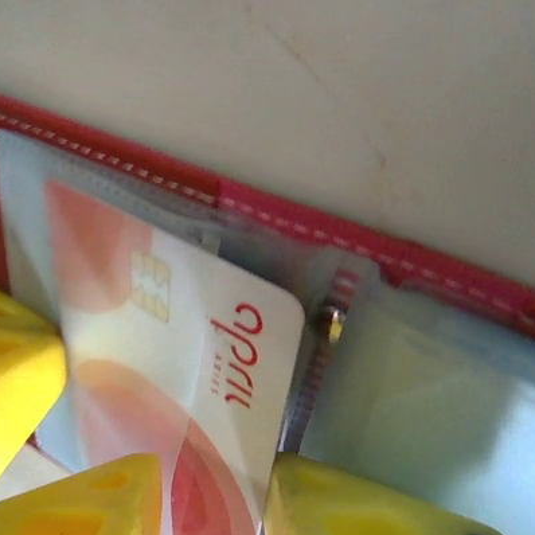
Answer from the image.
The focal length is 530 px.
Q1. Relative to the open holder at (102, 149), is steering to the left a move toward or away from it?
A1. Toward.

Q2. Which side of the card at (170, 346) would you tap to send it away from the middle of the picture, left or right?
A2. Right.

